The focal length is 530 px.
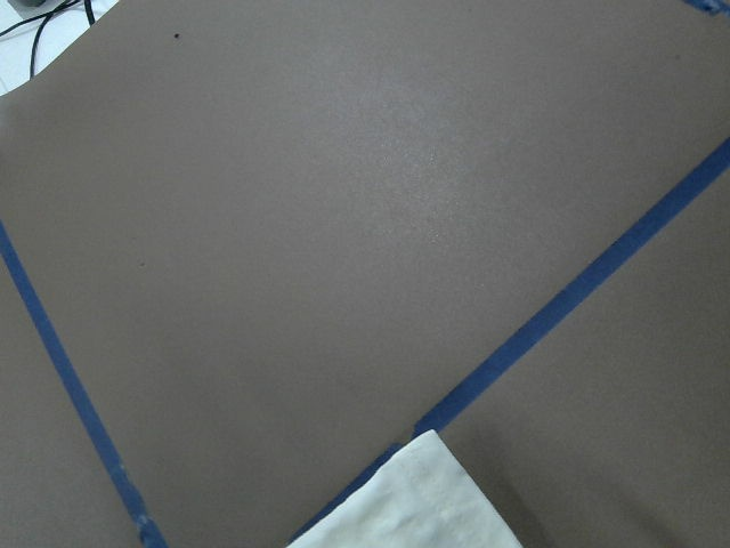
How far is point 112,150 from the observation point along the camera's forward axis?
36.7 cm

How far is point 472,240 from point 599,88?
0.346ft

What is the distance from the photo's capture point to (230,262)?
309mm

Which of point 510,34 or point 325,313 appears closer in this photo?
point 325,313

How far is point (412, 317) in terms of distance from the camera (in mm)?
266

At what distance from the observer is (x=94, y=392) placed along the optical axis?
0.31 m

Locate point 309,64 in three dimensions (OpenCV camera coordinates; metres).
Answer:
(-0.037, -0.134, 0.341)

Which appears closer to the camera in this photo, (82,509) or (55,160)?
(82,509)

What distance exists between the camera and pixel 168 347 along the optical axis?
0.30 meters

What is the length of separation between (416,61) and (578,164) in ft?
0.38

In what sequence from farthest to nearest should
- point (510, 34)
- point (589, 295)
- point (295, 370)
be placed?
1. point (510, 34)
2. point (295, 370)
3. point (589, 295)

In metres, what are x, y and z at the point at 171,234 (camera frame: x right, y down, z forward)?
(-0.121, -0.023, 0.328)

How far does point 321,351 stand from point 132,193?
177 mm

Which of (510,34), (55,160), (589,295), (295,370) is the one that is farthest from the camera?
(55,160)

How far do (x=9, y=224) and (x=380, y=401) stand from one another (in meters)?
0.30

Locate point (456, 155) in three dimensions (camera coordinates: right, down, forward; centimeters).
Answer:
(4.9, -6.4, 28.9)

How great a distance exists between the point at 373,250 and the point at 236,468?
13.3 cm

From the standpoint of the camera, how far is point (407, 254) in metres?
0.28

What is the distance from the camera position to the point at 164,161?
13.75 inches

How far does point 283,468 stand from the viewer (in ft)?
0.86

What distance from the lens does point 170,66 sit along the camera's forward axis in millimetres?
377

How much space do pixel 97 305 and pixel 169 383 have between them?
7.7 centimetres

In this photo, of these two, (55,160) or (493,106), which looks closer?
(493,106)
